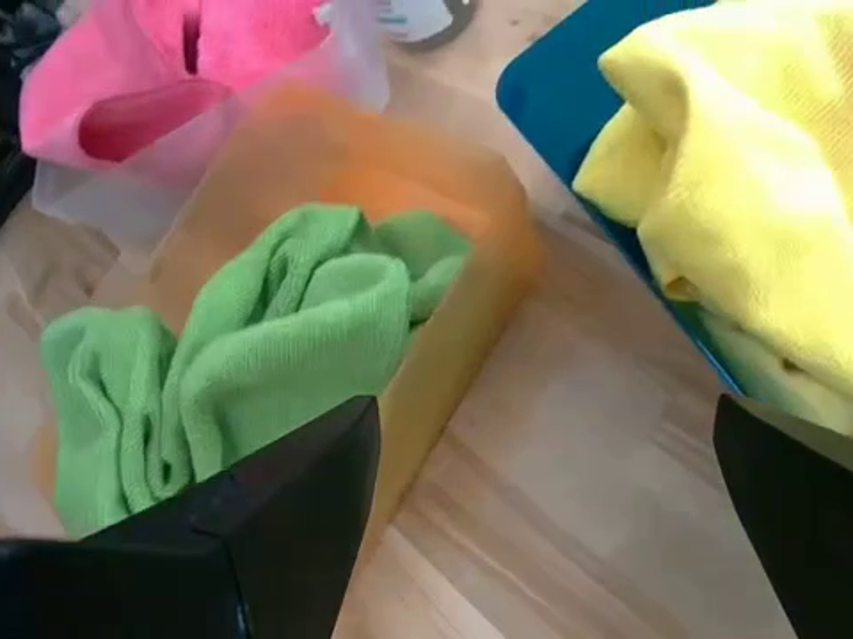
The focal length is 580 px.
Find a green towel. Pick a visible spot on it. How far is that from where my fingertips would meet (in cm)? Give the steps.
Where the fingertips would meet: pixel (557, 422), depth ≈ 10.9 cm
Green towel: pixel (274, 354), depth ≈ 22.8 cm
Forward = object depth - fingertip depth = 22.8 - 10.9 = 11.9 cm
Right of the fingertips ≈ -10.0 cm
Down from the fingertips ≈ -0.6 cm
Total distance = sqrt(forward^2 + right^2 + down^2) = sqrt(11.9^2 + (-10.0)^2 + (-0.6)^2) = 15.6 cm
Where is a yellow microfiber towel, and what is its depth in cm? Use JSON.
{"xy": [823, 158], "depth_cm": 18.9}
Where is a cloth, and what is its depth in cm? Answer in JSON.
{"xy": [153, 59], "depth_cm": 39.1}
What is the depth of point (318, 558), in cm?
7.9
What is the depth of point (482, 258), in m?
0.248
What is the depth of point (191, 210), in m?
0.329
